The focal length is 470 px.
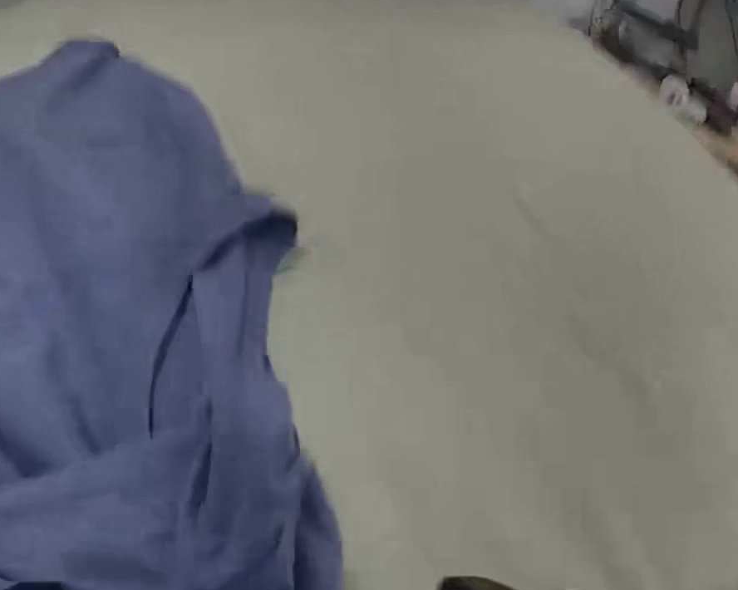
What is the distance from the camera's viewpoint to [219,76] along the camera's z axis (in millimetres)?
350

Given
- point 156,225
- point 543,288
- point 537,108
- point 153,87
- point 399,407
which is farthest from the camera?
point 537,108

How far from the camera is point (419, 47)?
43.5cm

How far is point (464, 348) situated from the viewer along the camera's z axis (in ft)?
0.761

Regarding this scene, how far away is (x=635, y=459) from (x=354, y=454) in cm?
15.0

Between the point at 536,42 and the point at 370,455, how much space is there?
546 mm

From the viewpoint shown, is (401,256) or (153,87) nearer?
(401,256)

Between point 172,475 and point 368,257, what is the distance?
5.85 inches

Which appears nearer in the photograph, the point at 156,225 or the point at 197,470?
the point at 197,470

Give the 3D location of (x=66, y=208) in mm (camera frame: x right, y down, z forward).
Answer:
(-169, -57, 232)

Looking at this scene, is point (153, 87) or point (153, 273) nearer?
point (153, 273)

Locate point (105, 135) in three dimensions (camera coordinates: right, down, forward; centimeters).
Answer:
(-16.9, -11.5, 27.6)

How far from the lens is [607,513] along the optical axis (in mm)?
196

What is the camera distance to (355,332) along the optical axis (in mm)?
225

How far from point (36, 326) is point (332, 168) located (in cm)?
19.6

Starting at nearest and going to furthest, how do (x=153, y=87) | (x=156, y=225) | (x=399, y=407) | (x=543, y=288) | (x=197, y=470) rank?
(x=197, y=470) → (x=399, y=407) → (x=156, y=225) → (x=543, y=288) → (x=153, y=87)

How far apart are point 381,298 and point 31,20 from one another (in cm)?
59.2

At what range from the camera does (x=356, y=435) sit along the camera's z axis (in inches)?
7.69

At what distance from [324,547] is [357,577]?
0.018 metres

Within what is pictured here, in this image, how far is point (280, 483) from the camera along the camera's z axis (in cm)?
17.9

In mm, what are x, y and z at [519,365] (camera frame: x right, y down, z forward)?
(76, 32, 233)

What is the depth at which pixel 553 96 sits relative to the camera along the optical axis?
428 millimetres

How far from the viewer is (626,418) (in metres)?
0.229
